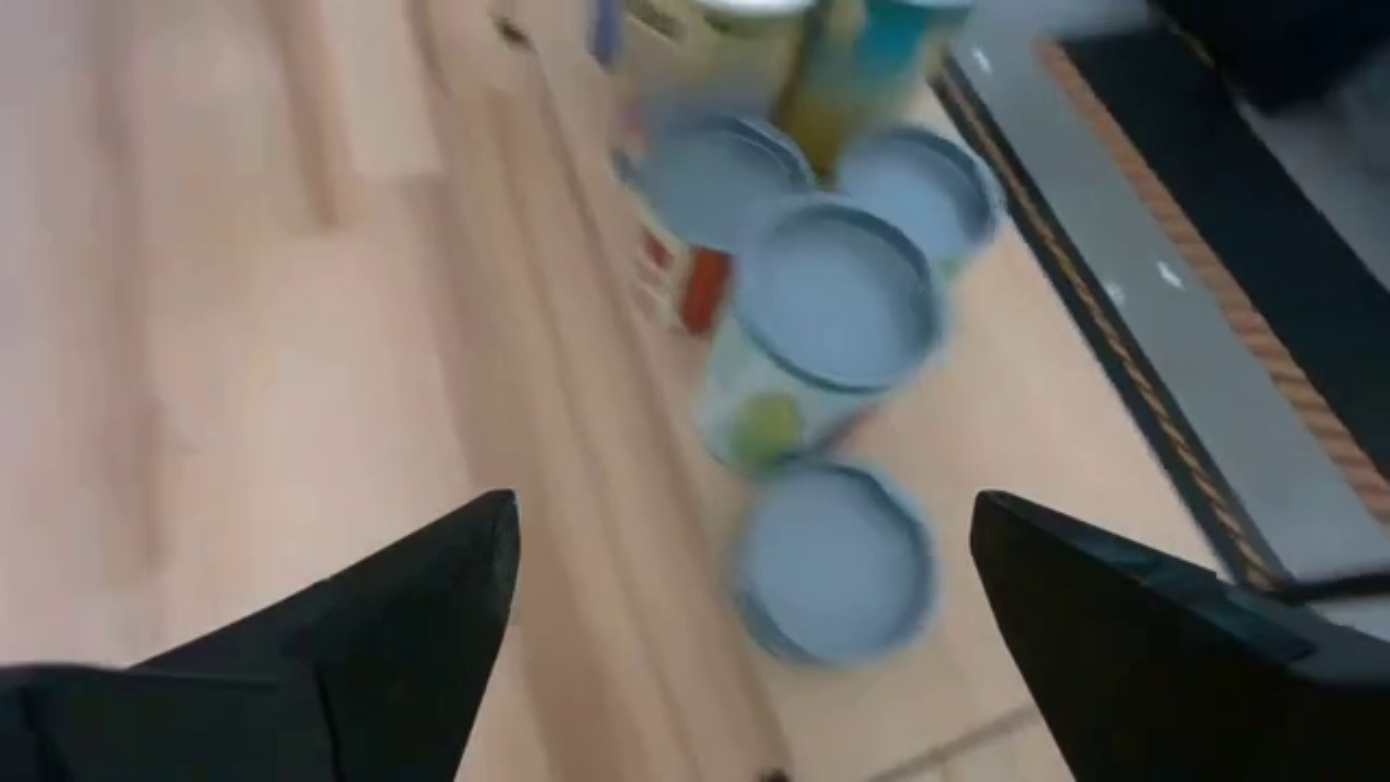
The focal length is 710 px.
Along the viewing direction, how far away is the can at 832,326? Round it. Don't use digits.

eight inches

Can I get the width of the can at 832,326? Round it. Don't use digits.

two inches

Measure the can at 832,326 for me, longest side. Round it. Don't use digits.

four inches

